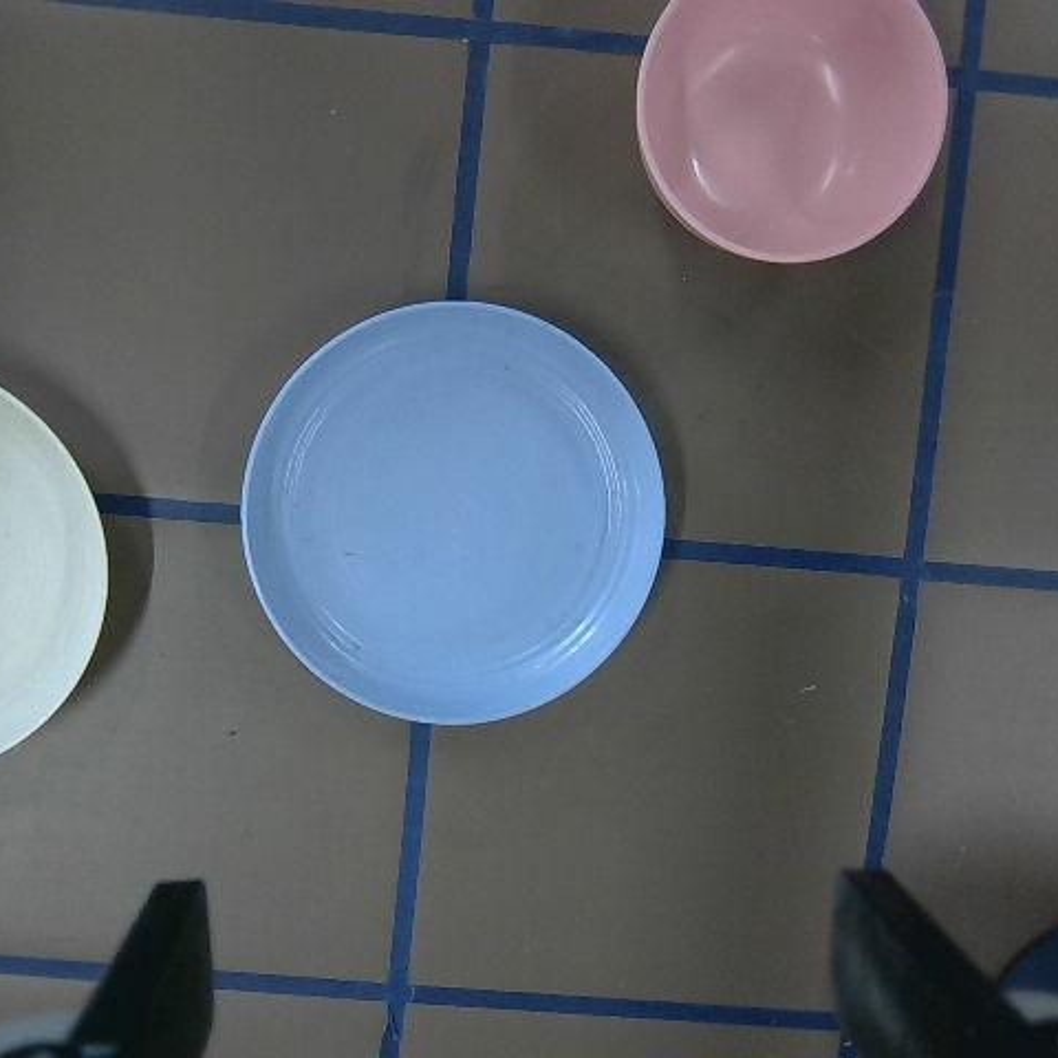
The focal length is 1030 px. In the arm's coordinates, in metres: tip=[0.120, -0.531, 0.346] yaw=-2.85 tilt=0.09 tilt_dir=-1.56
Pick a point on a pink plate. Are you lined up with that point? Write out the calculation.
Pink plate: pixel (794, 115)
Spot straight below the gripper: (447, 631)
Gap right in the image ≈ 0.169 m
Gap up in the image ≈ 0.245 m
Image right, in the arm's axes = (cos(yaw), sin(yaw)) = (cos(-2.85), sin(-2.85)) = (-0.958, -0.287)
Image up, in the arm's axes = (-sin(yaw), cos(yaw)) = (0.287, -0.958)
Move = gap right × image right + gap up × image up = 0.169 × (-0.958, -0.287) + 0.245 × (0.287, -0.958) = (-0.092, -0.283) m
Target = tip + move = (0.120, -0.531) + (-0.092, -0.283) = (0.028, -0.814) m
Length of the move = √((-0.092)² + (-0.283)²) = 0.298 m
Lined up (within 0.02 m)? 0.298 ≥ 0.02, so no
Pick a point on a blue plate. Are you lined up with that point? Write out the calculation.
Blue plate: pixel (457, 490)
Spot straight below the gripper: (447, 631)
Gap right in the image ≈ 0.005 m
Gap up in the image ≈ 0.070 m
Image right, in the arm's axes = (cos(yaw), sin(yaw)) = (cos(-2.85), sin(-2.85)) = (-0.958, -0.287)
Image up, in the arm's axes = (-sin(yaw), cos(yaw)) = (0.287, -0.958)
Move = gap right × image right + gap up × image up = 0.005 × (-0.958, -0.287) + 0.070 × (0.287, -0.958) = (0.015, -0.068) m
Target = tip + move = (0.120, -0.531) + (0.015, -0.068) = (0.135, -0.599) m
Length of the move = √(0.015² + (-0.068)²) = 0.070 m
Lined up (within 0.02 m)? 0.070 ≥ 0.02, so no
